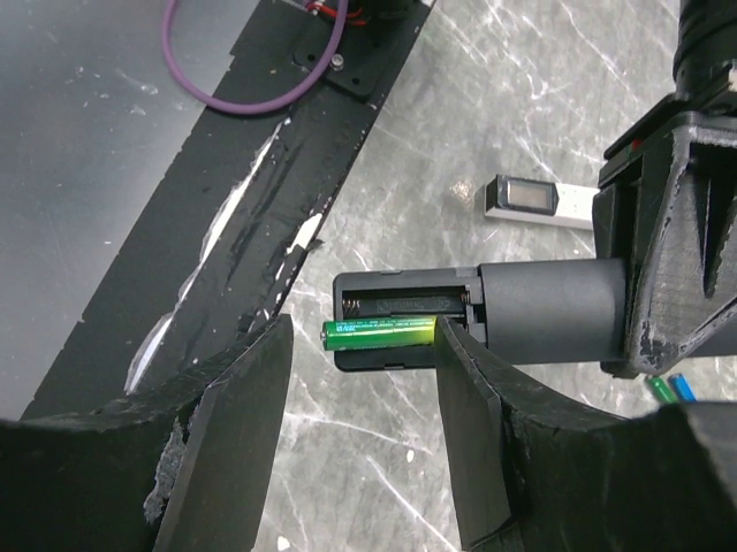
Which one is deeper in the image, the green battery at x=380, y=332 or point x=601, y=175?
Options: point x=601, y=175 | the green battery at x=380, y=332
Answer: point x=601, y=175
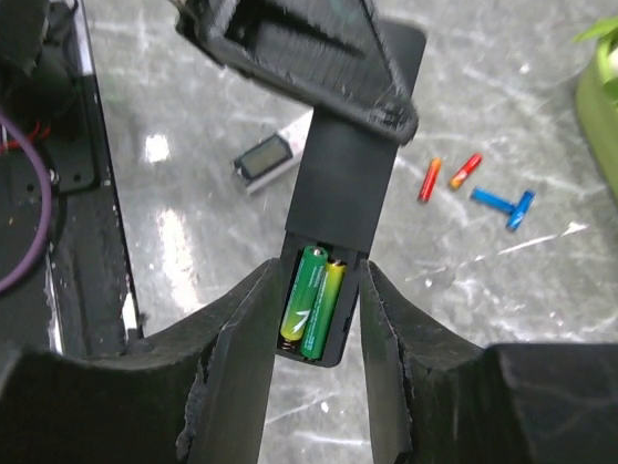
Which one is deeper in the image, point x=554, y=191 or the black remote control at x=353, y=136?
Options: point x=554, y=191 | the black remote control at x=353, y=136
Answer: point x=554, y=191
